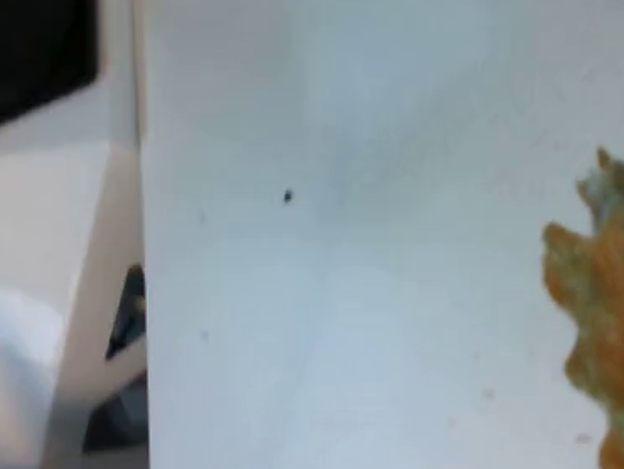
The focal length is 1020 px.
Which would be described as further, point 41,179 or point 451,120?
point 41,179

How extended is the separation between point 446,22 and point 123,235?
5.70 inches

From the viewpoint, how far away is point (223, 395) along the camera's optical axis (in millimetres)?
309

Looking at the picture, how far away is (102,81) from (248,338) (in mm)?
118

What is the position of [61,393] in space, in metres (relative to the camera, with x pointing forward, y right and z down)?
(0.361, -0.086, 0.055)

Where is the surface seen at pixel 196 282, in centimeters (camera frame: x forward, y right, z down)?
(32.6, -3.6, 1.5)

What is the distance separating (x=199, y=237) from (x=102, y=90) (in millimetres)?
75

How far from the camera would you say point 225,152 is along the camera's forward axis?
0.330 meters

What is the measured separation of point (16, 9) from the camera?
0.348 metres

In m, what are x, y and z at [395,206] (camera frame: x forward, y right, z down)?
(0.281, 0.023, -0.008)

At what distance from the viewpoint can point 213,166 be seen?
1.090 ft

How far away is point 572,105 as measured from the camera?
0.824 ft

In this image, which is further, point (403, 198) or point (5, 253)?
point (5, 253)

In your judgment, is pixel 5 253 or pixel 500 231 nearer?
pixel 500 231

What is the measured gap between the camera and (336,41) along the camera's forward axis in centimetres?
30.8

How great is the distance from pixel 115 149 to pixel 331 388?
129mm

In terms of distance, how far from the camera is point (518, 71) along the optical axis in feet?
0.865

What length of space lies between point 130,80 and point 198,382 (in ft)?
0.384

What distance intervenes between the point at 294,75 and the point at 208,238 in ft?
0.193

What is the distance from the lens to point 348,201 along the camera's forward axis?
293 millimetres

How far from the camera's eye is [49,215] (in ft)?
1.232
